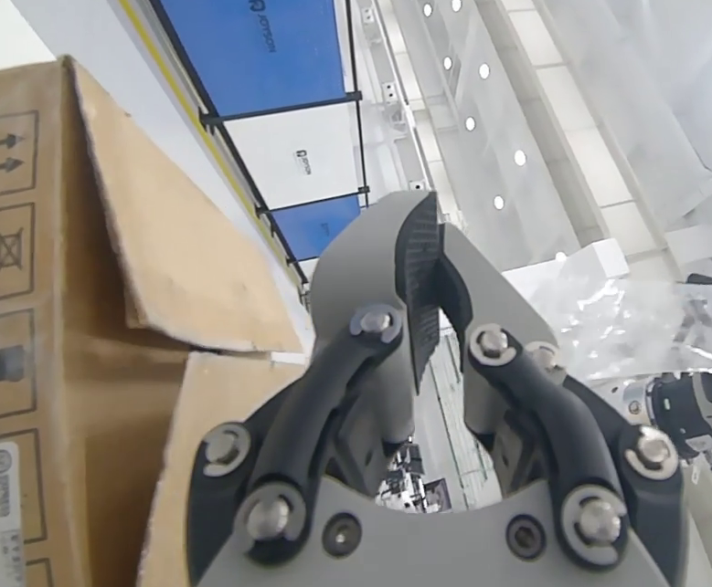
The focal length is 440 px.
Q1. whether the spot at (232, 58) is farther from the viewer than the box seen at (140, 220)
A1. Yes.

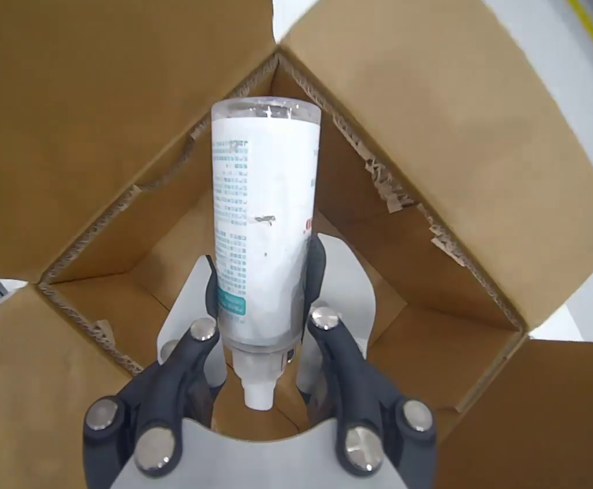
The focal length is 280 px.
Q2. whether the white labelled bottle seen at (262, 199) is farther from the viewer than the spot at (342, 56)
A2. No.

